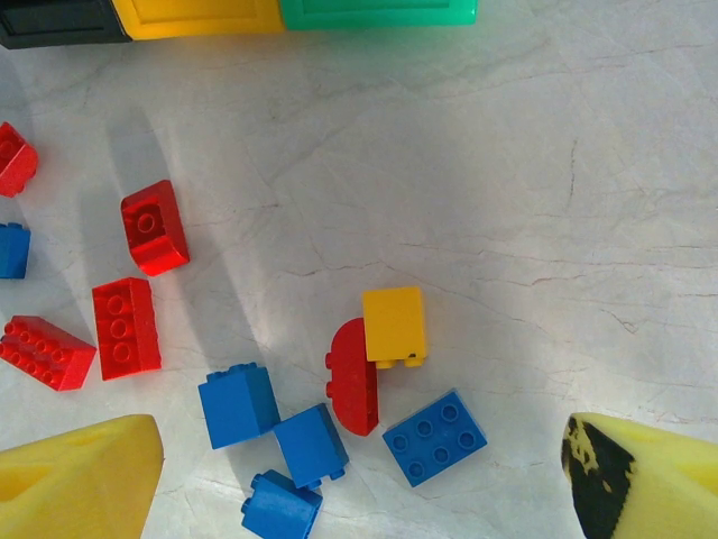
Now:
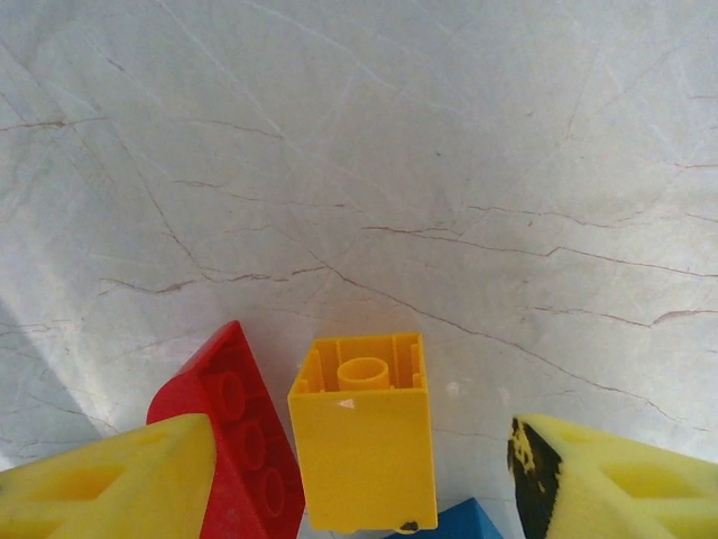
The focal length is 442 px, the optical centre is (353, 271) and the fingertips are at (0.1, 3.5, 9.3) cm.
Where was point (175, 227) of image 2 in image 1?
[316, 245]
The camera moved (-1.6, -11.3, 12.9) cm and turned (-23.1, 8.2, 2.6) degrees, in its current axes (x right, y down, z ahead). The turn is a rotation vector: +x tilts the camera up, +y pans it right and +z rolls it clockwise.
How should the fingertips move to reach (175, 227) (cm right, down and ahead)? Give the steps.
Match in image 1: (316, 245)
Lens distortion: small
With the camera's turn undone = (316, 245) rotated by (23.1, -8.2, -2.6) degrees = (236, 51)
Shift in y = 51 − 227 = -176 px
Pixels from centre = 51 − 271 = -220 px
Depth = (focal length × move down − pixels from centre × move ahead) ÷ shift = (442 × (-11.3) − (-220) × 12.9) ÷ (-176) = (-4994.6 − (-2838)) ÷ (-176) = -2156.6 ÷ (-176) = 12.3 cm
Right of the camera = (x − centre x) × depth ÷ focal length = (175 − 353) × 12.3 ÷ 442 = -5.0 cm
Down from the camera = (y − centre y) × depth ÷ focal length = (227 − 271) × 12.3 ÷ 442 = -1.2 cm
From the fingertips = (right, down, depth) − fingertips = (-5.0, -1.2, 12.3) − (0.1, 3.5, 9.3) = (-5.1, -4.7, 3.0) cm
Would the fingertips close on that exact spot? no
